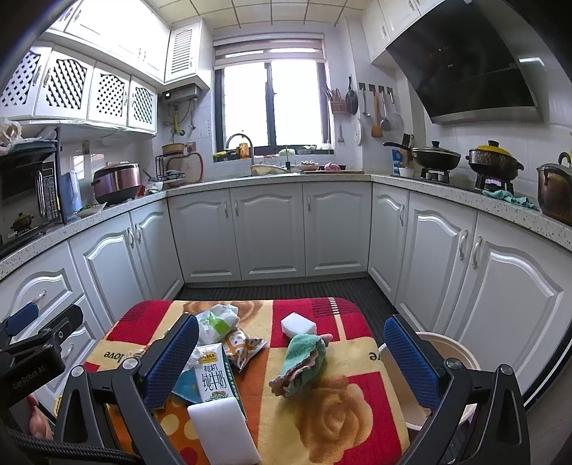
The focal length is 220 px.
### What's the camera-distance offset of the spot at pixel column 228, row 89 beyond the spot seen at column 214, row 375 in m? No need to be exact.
1.4 m

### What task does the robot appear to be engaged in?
The robot appears to be clearing assorted items from a patterned cloth, possibly into a nearby bin.

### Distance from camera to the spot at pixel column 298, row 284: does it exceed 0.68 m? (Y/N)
Y

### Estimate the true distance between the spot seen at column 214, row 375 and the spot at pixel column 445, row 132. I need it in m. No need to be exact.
1.8 m

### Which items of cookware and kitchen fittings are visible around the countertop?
Pots, pans, hanging utensils, a faucet, cabinets and a range hood.

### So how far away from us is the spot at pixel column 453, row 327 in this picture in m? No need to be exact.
0.6 m

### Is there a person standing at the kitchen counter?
No, nobody is standing there.

